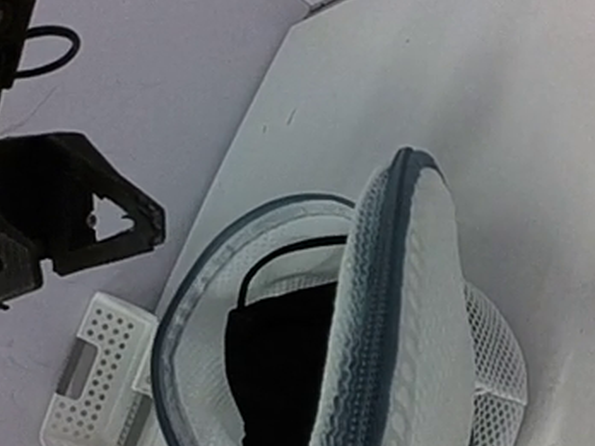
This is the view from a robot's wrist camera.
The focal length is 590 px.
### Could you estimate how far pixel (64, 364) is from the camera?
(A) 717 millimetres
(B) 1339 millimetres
A

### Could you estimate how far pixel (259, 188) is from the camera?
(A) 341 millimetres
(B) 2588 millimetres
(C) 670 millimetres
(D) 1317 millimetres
C

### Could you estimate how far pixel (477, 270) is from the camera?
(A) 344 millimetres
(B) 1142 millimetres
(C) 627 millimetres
A

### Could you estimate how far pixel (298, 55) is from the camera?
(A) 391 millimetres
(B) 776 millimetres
B

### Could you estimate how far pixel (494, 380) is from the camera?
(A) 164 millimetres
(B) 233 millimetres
B

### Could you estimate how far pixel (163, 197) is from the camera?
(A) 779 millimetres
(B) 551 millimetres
A

